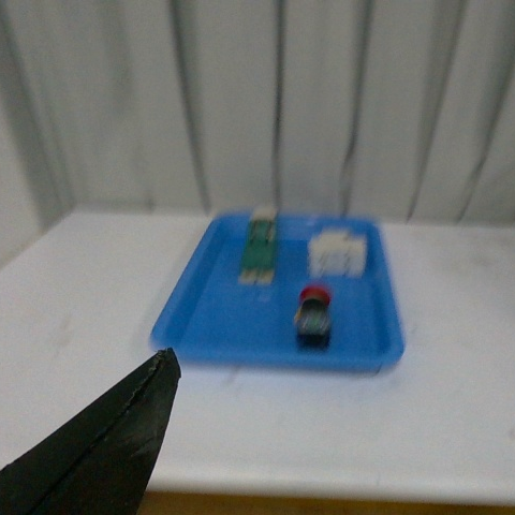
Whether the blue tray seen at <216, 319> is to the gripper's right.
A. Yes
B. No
B

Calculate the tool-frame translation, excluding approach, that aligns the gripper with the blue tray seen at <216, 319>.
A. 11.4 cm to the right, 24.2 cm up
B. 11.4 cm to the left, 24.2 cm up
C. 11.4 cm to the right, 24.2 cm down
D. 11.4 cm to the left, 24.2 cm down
D

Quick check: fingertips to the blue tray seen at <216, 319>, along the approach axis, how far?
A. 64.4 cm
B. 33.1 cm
B

